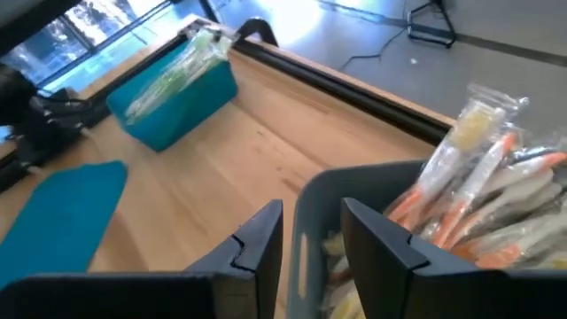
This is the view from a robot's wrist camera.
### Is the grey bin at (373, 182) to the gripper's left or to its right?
Going by the photo, right.

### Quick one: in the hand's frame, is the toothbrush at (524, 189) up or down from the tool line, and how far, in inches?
It's 1.0 in down.

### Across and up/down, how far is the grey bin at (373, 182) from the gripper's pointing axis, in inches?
Go 2.3 in right and 1.8 in down.

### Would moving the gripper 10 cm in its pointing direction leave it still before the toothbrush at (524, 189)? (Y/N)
N

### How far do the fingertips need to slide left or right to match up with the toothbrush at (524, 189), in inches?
Maybe 5.5 in right.

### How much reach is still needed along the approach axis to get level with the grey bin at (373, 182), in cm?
The grey bin at (373, 182) is 12.1 cm ahead.

